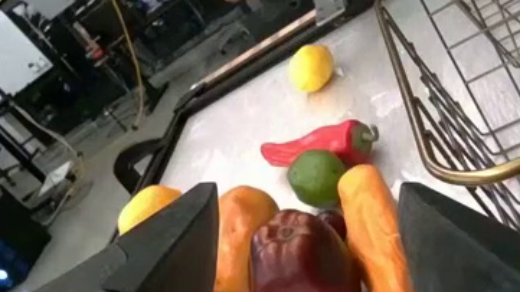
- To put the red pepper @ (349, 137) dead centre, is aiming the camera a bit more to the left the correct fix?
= no
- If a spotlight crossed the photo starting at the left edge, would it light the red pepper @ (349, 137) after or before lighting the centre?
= after
